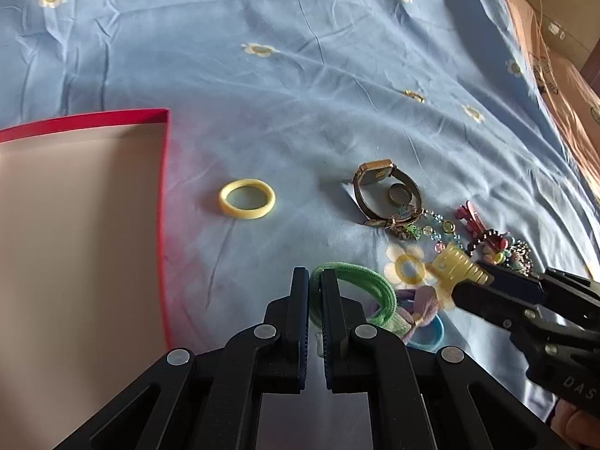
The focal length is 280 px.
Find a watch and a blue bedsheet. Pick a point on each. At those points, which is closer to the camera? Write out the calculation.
Watch: at (372, 172), depth ≈ 22.6 cm
Blue bedsheet: at (281, 30), depth ≈ 33.9 cm
Compare the depths: 22.6 < 33.9
Answer: watch
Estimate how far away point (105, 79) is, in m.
0.225
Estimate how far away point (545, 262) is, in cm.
22.4
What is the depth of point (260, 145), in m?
0.231
